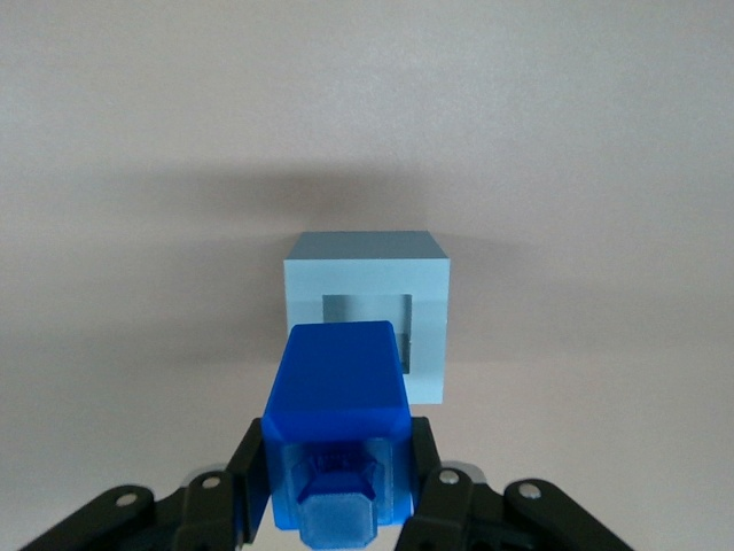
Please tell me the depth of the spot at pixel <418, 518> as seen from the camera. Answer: It's roughly 8.3 cm from the lens.
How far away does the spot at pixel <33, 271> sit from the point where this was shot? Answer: Close to 31.3 cm.
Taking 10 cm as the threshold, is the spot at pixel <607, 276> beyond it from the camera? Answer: Yes
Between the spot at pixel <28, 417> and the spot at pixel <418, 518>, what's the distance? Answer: Somewhere around 38.8 cm.
